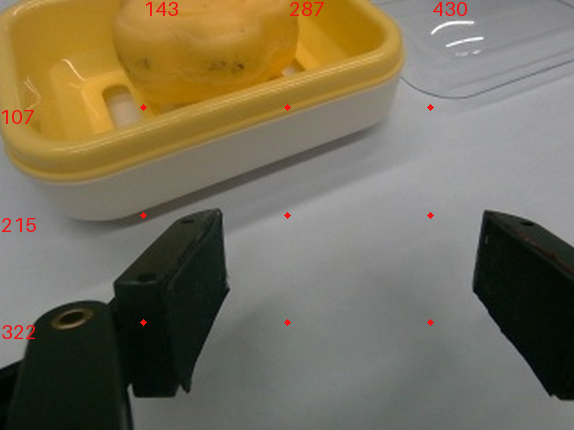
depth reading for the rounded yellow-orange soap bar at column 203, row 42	5 inches
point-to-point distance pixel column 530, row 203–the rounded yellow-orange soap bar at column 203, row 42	5 inches
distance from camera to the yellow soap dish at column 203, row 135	4 inches
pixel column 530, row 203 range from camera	5 inches
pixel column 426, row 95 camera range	7 inches
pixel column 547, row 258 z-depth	3 inches
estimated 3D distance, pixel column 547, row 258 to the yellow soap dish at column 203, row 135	4 inches
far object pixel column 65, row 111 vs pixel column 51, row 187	Pixel column 65, row 111
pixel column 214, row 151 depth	5 inches
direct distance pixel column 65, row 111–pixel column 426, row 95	6 inches
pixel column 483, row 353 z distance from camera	4 inches
